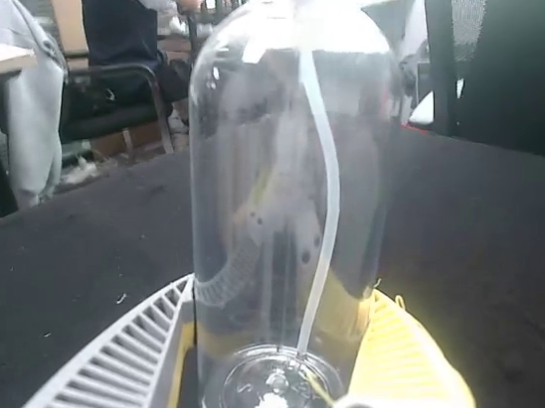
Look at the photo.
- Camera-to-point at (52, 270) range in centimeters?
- 28.2cm
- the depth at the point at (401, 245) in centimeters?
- 29.5cm
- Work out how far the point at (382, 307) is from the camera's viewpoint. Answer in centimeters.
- 11.3cm
